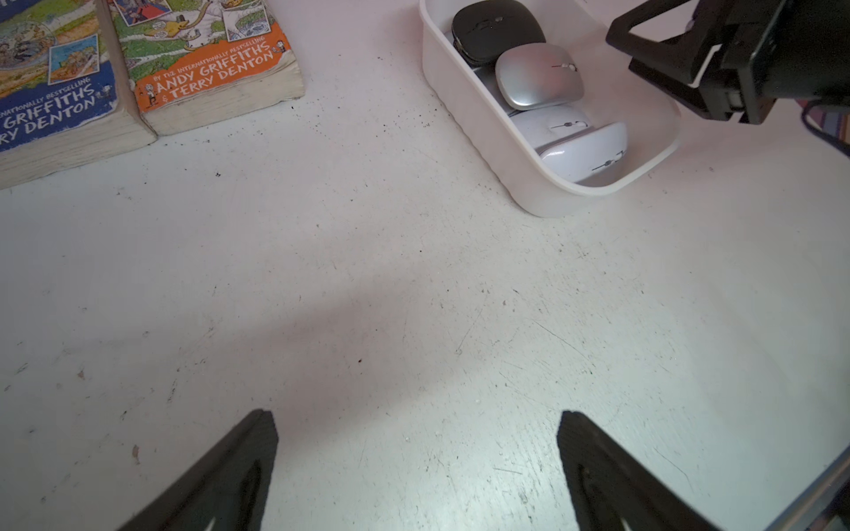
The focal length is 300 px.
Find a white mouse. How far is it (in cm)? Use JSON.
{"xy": [577, 157], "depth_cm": 25.7}
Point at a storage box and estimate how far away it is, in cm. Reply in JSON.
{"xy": [491, 128], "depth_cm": 25.5}
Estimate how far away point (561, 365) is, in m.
0.241
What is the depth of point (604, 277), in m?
0.273
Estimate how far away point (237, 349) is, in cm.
21.2
